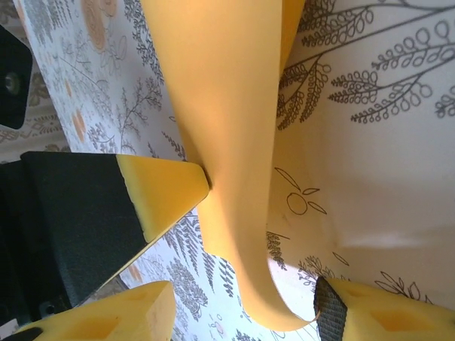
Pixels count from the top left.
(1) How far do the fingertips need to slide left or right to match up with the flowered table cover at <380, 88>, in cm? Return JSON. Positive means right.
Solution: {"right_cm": 2.8}
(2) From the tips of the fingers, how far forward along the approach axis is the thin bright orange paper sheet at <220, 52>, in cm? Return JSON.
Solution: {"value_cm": 3.2}
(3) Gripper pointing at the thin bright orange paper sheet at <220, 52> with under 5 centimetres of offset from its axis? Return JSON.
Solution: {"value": false}
